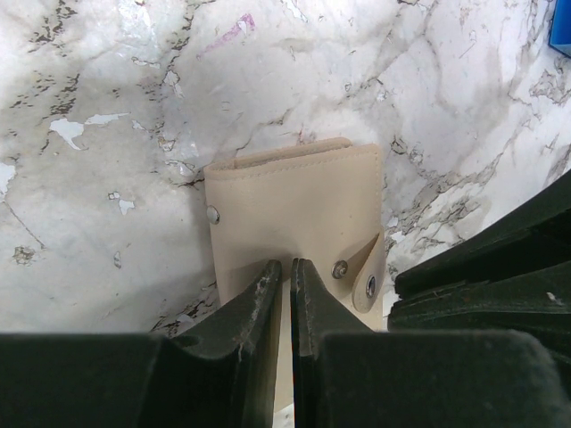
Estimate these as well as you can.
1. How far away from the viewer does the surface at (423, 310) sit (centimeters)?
roughly 13.5 centimeters
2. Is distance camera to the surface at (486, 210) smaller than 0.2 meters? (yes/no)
no
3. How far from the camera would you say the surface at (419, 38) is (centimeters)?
roughly 19.2 centimeters
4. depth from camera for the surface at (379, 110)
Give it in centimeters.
roughly 18.5 centimeters
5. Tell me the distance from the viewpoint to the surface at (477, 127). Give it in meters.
roughly 0.239 meters
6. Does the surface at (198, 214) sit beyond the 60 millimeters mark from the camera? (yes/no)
yes
